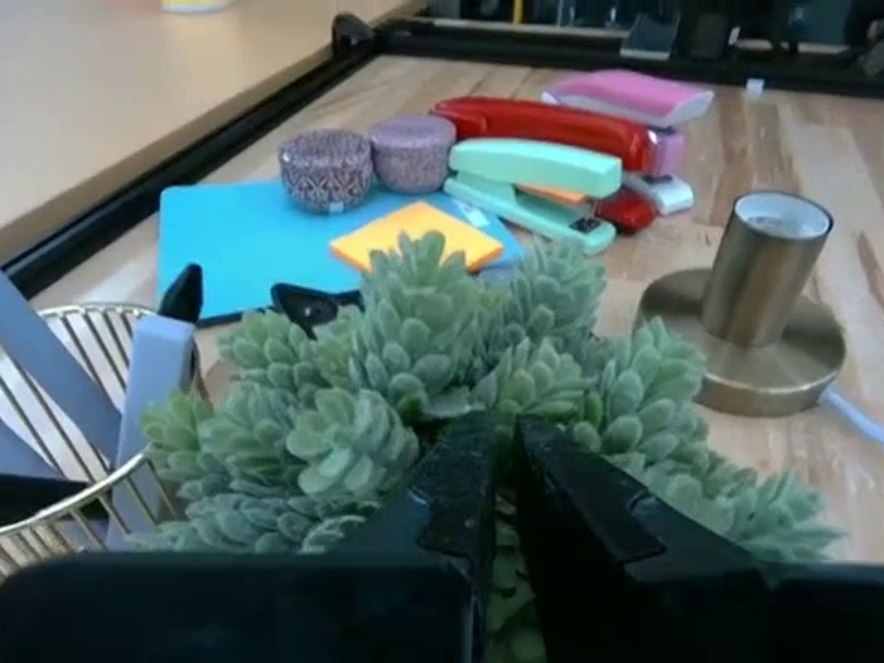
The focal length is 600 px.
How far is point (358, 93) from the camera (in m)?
0.610
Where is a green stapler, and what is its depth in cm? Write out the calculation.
Pixel: (498, 164)
Opposite edges: (524, 228), (545, 142)
Span in the image = sqrt((545 - 524)^2 + (228 - 142)^2) = 89 px
Actual span ≈ 5.4 cm
Distance = focal length * actual span / span in the image = 600 * 5.4 / 89 = 36.4 cm
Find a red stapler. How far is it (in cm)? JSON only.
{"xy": [487, 118], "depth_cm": 41.2}
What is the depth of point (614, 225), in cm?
38.5
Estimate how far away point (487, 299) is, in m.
0.134
